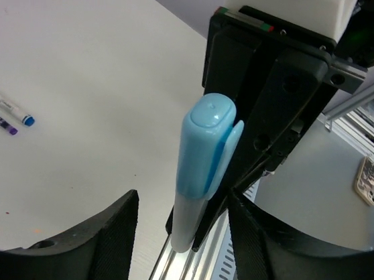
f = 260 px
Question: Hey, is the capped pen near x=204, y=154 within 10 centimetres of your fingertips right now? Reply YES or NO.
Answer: YES

